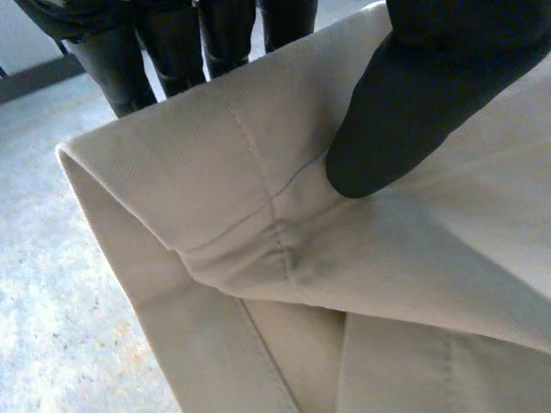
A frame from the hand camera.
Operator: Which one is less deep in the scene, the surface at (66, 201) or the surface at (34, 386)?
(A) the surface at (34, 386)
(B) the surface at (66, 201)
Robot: (A)
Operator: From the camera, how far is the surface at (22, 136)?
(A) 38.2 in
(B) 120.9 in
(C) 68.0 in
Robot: (A)
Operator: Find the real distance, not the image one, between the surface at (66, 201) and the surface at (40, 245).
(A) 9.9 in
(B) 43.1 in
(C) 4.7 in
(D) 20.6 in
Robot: (C)
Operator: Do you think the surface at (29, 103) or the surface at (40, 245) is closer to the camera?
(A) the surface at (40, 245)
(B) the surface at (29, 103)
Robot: (A)
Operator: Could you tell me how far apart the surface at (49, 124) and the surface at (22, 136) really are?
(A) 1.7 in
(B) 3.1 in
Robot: (B)
